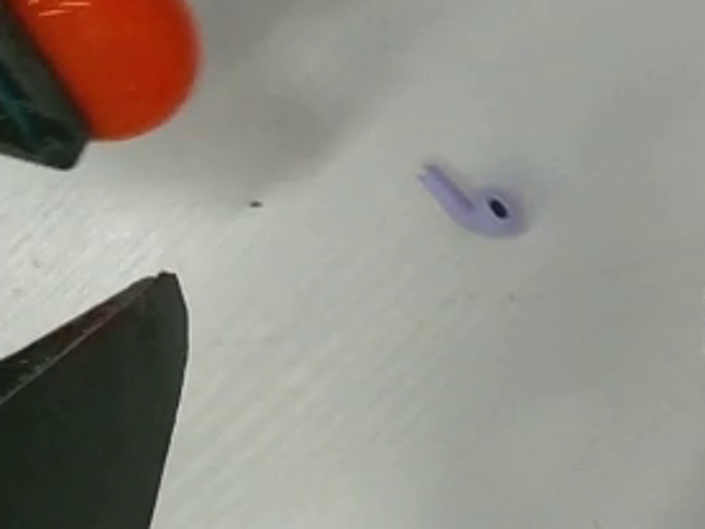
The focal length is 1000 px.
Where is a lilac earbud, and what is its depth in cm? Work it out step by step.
Pixel: (489, 213)
Edges: (426, 187), (521, 224)
Span in the image = sqrt((521 - 426)^2 + (224 - 187)^2) = 102 px
Physical span: about 3.0 cm
Distance from the camera = focal length * physical span / span in the image = 1000 * 3.0 / 102 = 29.4 cm
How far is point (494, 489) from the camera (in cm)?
29.2
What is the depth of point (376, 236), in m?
0.30
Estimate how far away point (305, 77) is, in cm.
29.9
